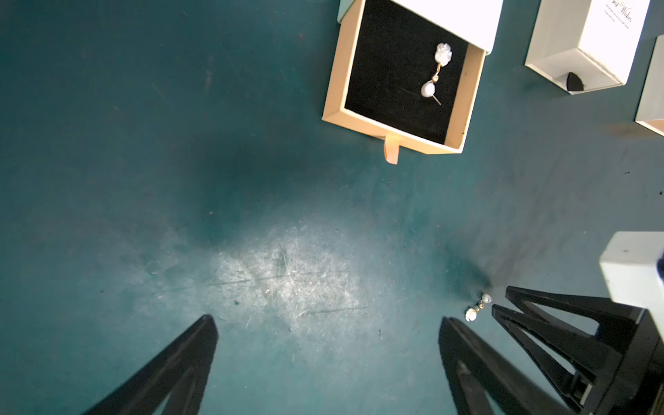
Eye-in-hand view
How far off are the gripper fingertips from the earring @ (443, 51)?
16.2 cm
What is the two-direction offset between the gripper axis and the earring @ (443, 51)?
7.0 cm right, then 10.1 cm up
